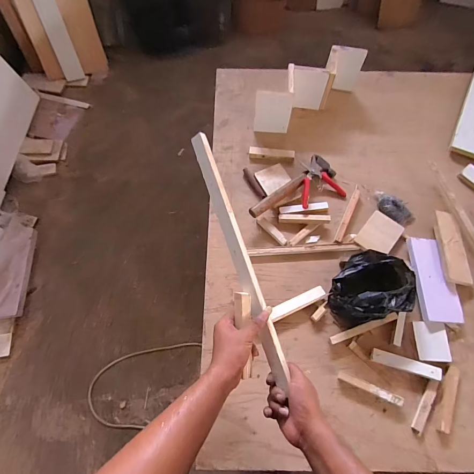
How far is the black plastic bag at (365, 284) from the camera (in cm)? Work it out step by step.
Opposite edges: (328, 293), (416, 292)
Actual size: about 21.7 cm
Apparent size = sqrt((416 - 328)^2 + (293 - 292)^2) = 88 px
Focal length: about 310 px
Depth = focal length * actual size / apparent size = 310 * 21.7 / 88 = 76.4 cm
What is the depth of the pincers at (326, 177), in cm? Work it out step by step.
Opposite edges: (301, 163), (346, 197)
Actual size: about 16.7 cm
Apparent size = sqrt((346 - 301)^2 + (197 - 163)^2) = 56 px
Depth = focal length * actual size / apparent size = 310 * 16.7 / 56 = 92.4 cm
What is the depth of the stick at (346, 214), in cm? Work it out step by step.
Opposite edges: (358, 187), (336, 243)
Actual size: about 17.2 cm
Apparent size = sqrt((358 - 336)^2 + (243 - 187)^2) = 60 px
Depth = focal length * actual size / apparent size = 310 * 17.2 / 60 = 88.9 cm
